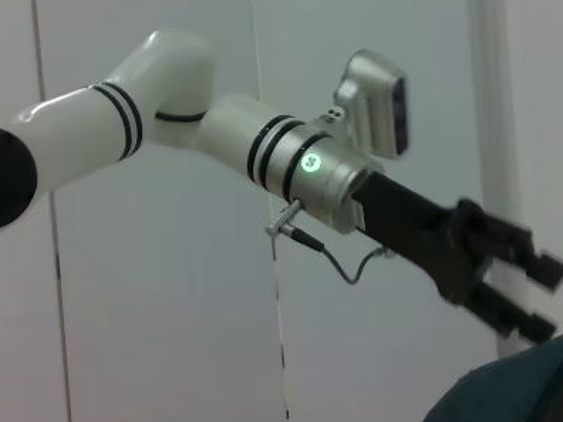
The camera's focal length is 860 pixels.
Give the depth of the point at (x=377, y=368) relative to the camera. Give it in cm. The point at (x=377, y=368) sits 148.6 centimetres from the camera.
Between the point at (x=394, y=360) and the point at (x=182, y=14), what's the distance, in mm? Measured point to point, the point at (x=394, y=360) and the point at (x=182, y=14) are 690 millimetres apart.
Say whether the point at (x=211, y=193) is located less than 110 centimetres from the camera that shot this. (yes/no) No
